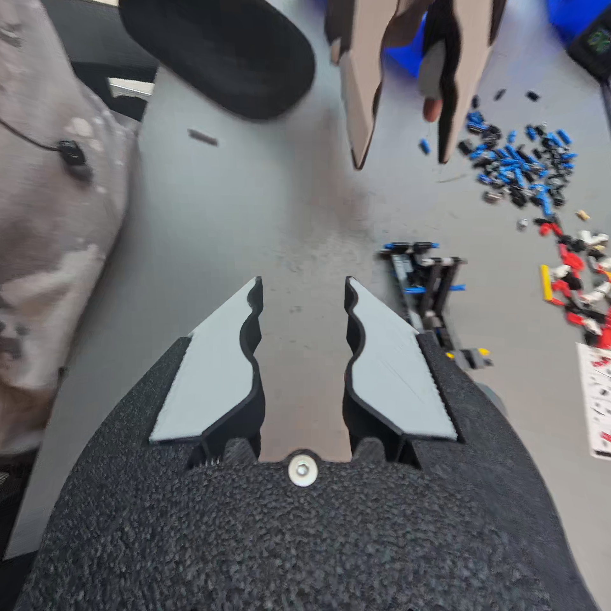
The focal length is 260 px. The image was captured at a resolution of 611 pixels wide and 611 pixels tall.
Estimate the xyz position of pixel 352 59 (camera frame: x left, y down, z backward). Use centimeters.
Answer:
(-2.8, -14.8, -15.4)

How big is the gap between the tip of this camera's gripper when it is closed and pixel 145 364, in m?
0.132

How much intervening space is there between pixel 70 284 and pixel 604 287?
493 millimetres

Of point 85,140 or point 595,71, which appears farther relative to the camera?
point 595,71

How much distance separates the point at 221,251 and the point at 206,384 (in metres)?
0.162

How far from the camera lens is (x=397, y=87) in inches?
11.83

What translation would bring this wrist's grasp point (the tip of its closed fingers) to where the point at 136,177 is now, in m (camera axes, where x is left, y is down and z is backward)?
(0.141, -0.093, -0.062)

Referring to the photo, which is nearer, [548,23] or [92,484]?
[92,484]

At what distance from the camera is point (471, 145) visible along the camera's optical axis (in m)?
0.296

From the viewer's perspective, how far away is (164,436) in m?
0.062

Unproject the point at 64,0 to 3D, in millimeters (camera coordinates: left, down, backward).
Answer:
(287, -363, -304)

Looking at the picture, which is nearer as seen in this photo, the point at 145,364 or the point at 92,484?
the point at 92,484

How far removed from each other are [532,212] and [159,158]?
15.72 inches

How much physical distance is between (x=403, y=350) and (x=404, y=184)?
0.800ft

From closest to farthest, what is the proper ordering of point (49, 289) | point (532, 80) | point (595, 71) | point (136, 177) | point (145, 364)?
1. point (49, 289)
2. point (145, 364)
3. point (136, 177)
4. point (532, 80)
5. point (595, 71)

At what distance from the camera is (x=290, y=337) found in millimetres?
210

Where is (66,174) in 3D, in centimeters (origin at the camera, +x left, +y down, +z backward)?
(14.3, -7.8, -15.4)

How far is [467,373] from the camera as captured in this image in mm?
234

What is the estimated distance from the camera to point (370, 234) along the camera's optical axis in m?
0.248

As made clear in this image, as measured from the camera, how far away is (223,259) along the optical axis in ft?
0.701

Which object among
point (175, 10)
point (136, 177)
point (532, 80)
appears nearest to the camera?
point (136, 177)

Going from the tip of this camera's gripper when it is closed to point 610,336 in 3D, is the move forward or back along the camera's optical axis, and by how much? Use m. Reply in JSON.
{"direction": "forward", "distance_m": 0.116}

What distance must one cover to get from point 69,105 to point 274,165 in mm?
146

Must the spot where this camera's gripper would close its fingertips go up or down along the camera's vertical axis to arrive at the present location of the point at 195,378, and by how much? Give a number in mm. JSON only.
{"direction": "down", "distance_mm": 36}

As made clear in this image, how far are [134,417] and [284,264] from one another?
173mm

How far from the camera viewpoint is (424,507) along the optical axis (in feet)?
0.153

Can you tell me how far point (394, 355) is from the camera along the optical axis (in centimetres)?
8.5
